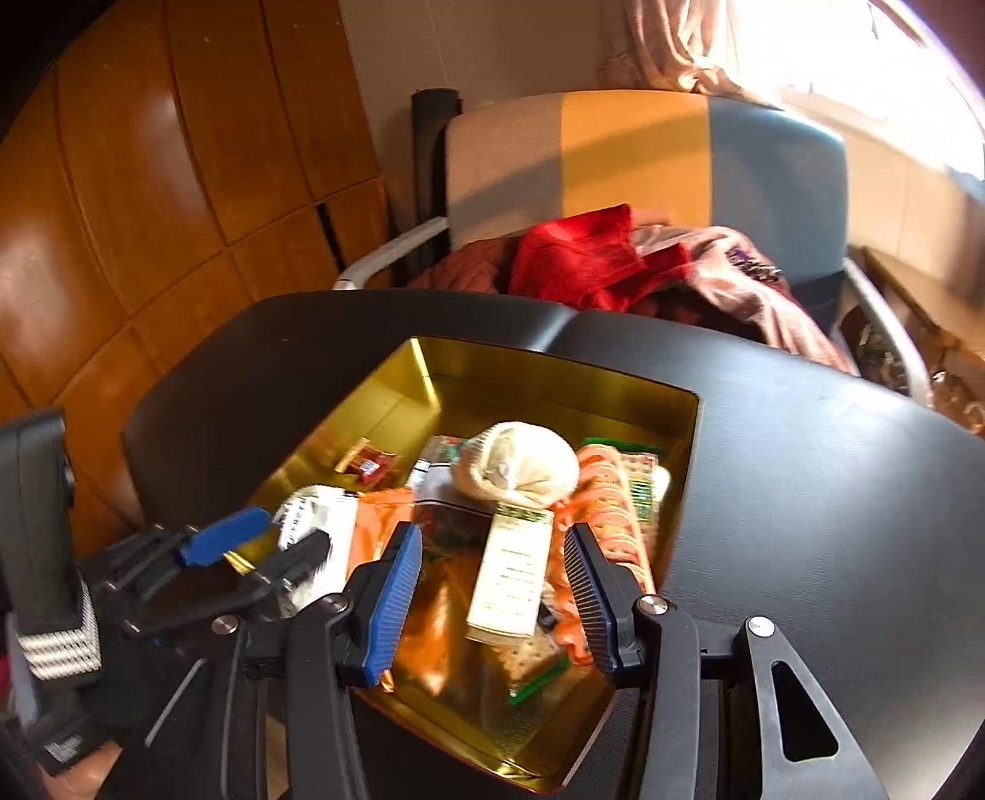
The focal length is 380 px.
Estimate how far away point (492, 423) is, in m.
0.34
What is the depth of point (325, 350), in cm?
52.0
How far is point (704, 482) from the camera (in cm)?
26.3
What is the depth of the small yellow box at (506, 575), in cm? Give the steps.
Physical span ≈ 3.2 cm
Opposite edges: (478, 570), (544, 582)
Span in pixels = √((544 − 478)² + (582 − 570)²) = 67 px
Distance from the camera = focal length × physical span / span in pixels = 380 × 3.2 / 67 = 18.1 cm
